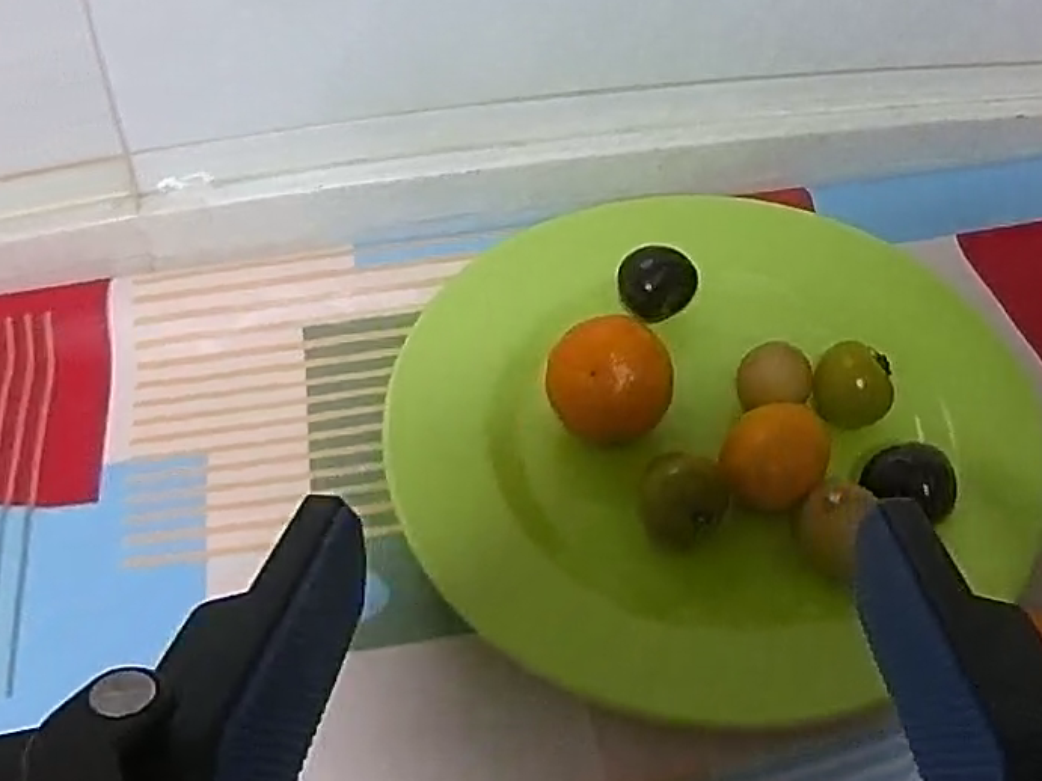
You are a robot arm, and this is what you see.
Query: On the screen, to get to the green plate seen at <514, 514>, which vertical direction does the small orange seen at <606, 371> need to take?
[1] up
[2] down
Result: [2]
Query: Can you confirm whether the small orange seen at <606, 371> is narrower than 5.7 cm?
[1] Yes
[2] No
Result: [1]
